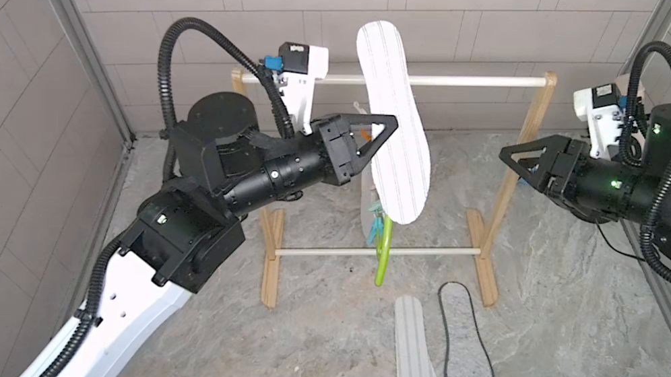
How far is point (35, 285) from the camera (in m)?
0.90
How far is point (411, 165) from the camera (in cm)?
55.2
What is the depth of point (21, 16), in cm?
85.2
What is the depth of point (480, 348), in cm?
88.2
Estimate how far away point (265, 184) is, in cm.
47.1
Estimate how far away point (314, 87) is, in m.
0.49
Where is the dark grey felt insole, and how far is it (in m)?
(470, 371), 0.853 m
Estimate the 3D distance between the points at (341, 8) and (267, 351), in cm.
68.0
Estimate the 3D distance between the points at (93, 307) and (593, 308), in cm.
87.1
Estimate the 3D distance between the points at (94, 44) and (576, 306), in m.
1.11
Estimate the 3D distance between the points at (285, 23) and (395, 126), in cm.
59.0
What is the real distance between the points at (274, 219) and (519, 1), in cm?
67.1
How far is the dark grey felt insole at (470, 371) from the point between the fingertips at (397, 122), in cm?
53.1
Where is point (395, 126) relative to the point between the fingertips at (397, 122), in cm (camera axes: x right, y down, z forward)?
-0.3, 0.5, -0.5
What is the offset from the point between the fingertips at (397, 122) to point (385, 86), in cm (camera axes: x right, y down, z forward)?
-1.4, -3.8, -0.4
